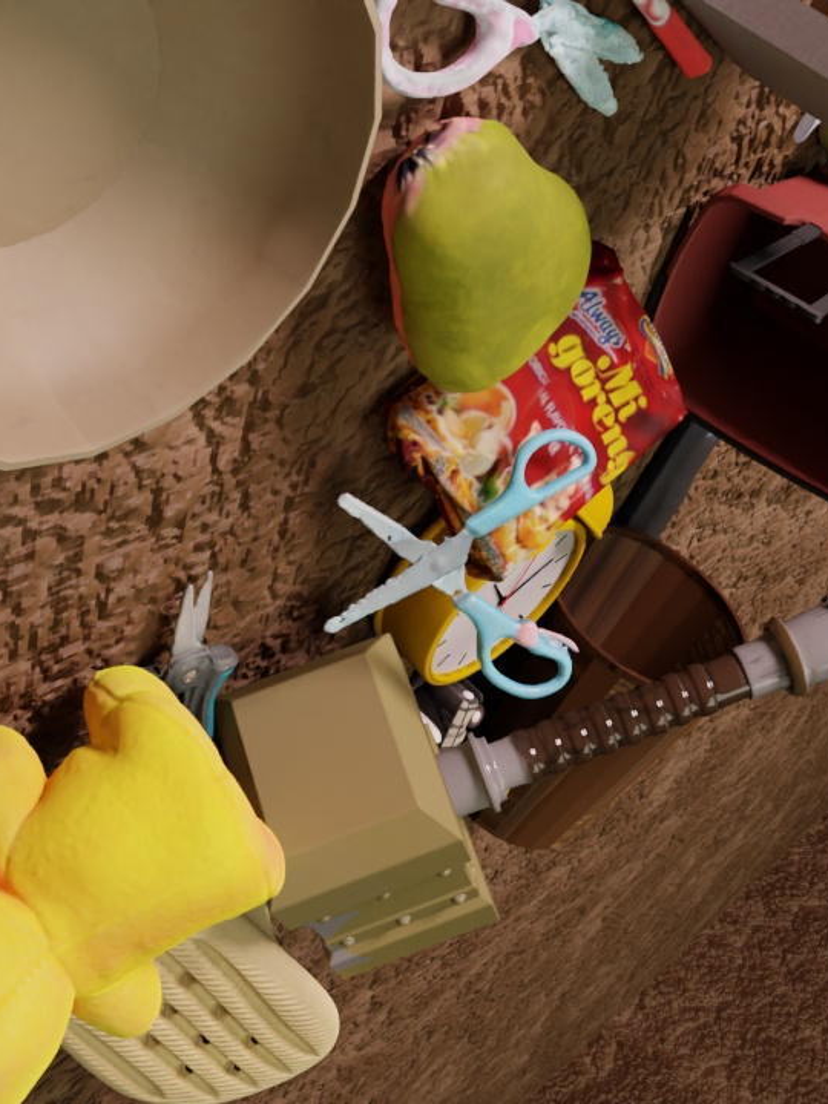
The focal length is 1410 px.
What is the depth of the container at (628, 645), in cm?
83.6
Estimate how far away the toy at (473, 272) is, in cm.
49.6
